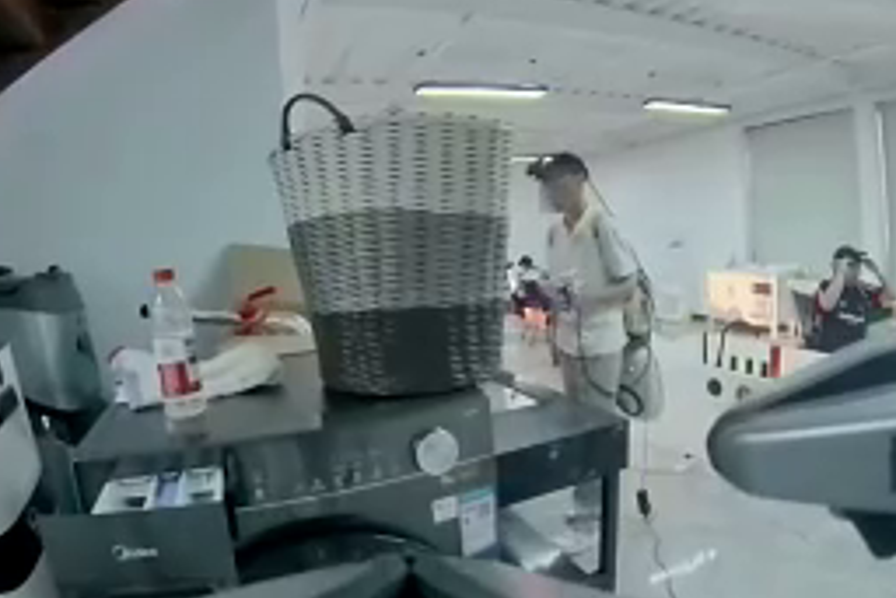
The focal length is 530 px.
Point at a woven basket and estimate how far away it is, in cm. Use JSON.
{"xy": [390, 204], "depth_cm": 73.8}
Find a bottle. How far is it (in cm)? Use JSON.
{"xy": [173, 316], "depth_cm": 74.9}
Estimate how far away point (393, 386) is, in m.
0.789
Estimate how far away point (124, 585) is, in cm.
47.4
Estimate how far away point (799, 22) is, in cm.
309.9
